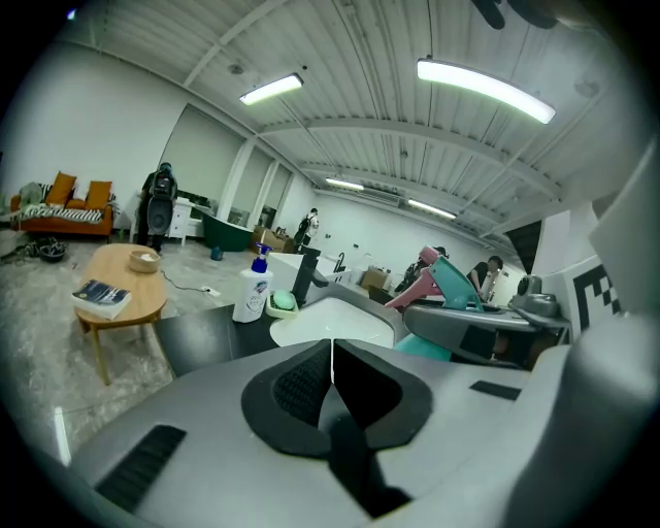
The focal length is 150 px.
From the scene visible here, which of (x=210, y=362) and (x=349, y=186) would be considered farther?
(x=349, y=186)

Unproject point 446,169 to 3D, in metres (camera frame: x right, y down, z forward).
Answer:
(2.040, -1.650, 2.122)

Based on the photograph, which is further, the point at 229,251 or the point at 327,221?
the point at 327,221

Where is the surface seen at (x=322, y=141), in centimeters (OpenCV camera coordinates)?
(-16.6, -260.8, 284.3)

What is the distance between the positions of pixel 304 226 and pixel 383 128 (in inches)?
117.84

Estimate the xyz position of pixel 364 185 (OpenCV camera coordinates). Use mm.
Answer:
(991, -2247, 4143)

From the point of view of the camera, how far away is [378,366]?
6.6 cm

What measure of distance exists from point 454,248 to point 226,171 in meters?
6.175

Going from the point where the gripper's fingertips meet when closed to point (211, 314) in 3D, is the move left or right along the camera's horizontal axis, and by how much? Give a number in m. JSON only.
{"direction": "left", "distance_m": 0.257}

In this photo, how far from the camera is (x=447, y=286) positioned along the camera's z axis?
0.123m

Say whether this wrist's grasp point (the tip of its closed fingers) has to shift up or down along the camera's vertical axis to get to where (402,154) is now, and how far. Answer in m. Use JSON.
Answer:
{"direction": "up", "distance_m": 1.988}

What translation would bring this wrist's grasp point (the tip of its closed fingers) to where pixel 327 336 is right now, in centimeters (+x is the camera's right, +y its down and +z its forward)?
(-1.5, 13.6, 26.7)

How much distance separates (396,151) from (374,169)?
3.274 feet

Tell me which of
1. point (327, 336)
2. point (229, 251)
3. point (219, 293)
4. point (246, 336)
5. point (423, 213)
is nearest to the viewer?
point (246, 336)

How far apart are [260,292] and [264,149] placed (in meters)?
4.475

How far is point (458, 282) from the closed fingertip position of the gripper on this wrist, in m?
0.114

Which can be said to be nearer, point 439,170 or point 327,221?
point 439,170

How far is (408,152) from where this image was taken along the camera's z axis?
218.0cm

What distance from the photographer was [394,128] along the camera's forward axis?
1.633 m

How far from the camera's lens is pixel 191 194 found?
7.877 feet

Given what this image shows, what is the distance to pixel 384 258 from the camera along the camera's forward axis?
14.574 ft

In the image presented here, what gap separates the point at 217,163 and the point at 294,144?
6.159 feet

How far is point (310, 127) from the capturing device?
219.4cm

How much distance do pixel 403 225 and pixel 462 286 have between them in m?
4.706

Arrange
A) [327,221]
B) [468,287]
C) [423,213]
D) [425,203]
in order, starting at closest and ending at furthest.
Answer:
[468,287] < [425,203] < [423,213] < [327,221]

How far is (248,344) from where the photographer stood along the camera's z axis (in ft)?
0.811

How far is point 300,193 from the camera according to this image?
15.993 feet
